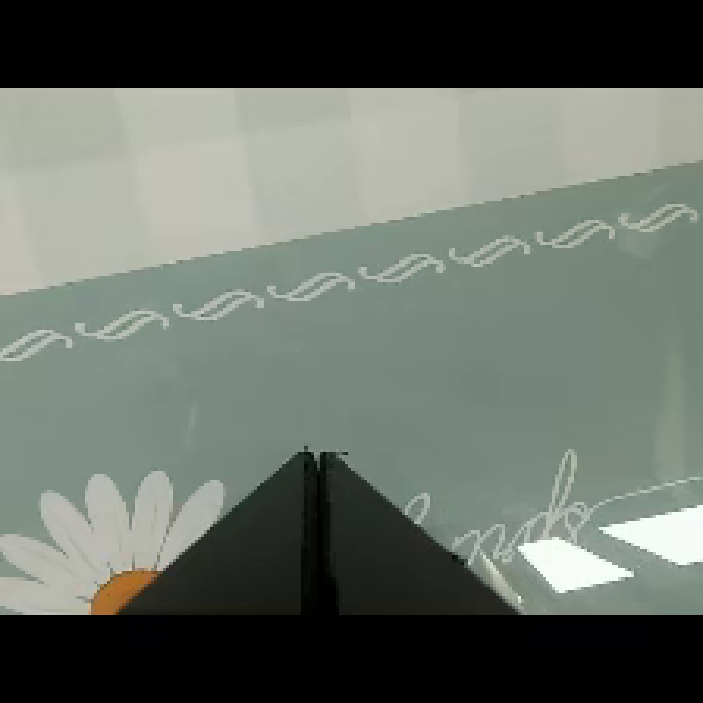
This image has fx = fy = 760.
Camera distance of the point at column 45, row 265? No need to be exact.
260 mm
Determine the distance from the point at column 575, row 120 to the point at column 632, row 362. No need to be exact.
99 mm
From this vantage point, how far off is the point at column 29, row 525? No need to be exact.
279 mm
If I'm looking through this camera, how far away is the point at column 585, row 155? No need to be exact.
283 mm
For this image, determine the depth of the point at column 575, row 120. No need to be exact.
280 mm
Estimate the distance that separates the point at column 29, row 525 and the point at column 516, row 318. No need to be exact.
200 mm
